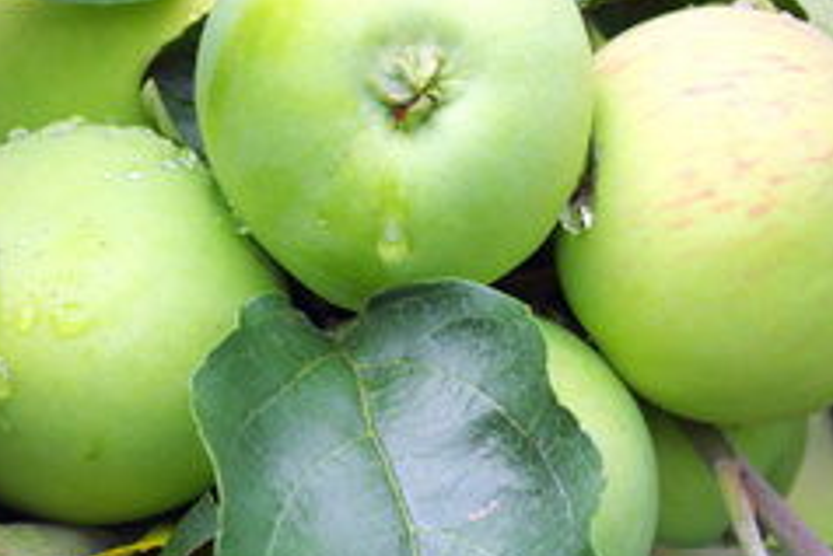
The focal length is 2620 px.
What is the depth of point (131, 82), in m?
0.468
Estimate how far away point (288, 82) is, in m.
0.415
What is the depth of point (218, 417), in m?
0.402
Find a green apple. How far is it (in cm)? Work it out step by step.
Position in the image: (743, 218)
Edge pixels: (698, 8), (785, 417)
Size in pixels = √((785 - 698)² + (417 - 8)²) = 418 px
Actual size ≈ 7.0 cm
Depth = focal length · actual size / size in pixels = 2620 · 7.0 / 418 = 43.9 cm
